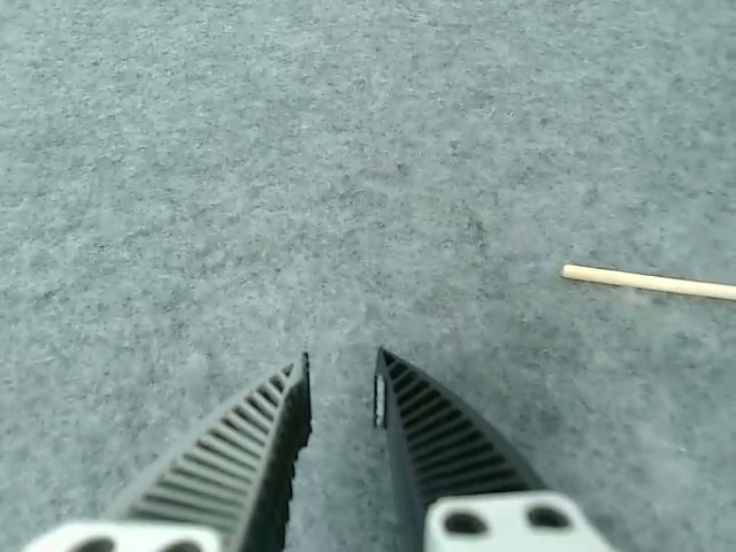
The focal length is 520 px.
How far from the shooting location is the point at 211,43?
287mm

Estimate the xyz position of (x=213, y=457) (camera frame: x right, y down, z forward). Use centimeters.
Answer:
(-2.7, 3.2, 9.2)

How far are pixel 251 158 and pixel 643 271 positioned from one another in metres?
0.187

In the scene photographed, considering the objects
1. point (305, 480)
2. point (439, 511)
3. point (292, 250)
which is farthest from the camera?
point (292, 250)

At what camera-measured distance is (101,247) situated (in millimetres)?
229

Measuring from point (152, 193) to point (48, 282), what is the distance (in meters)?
0.058

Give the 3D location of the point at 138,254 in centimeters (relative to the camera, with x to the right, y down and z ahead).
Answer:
(-9.8, -0.9, 22.7)

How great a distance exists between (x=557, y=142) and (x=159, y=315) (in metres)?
0.207

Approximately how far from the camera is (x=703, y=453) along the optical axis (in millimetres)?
184

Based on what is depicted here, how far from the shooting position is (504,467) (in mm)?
88

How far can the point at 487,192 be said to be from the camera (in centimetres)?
25.0

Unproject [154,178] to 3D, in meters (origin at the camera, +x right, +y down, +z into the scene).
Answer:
(-0.099, -0.046, 0.246)

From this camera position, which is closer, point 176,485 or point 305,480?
point 176,485

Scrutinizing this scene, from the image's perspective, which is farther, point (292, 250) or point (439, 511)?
point (292, 250)

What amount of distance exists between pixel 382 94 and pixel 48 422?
21.2cm

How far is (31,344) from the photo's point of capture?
0.680 ft

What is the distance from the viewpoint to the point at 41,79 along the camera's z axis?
273 mm

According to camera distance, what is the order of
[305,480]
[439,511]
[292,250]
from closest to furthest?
[439,511]
[305,480]
[292,250]

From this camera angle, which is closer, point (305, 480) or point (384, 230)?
point (305, 480)

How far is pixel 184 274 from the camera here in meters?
0.222

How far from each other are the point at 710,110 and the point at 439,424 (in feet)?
0.938

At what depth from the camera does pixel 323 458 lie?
183mm

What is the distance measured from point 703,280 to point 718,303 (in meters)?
0.012
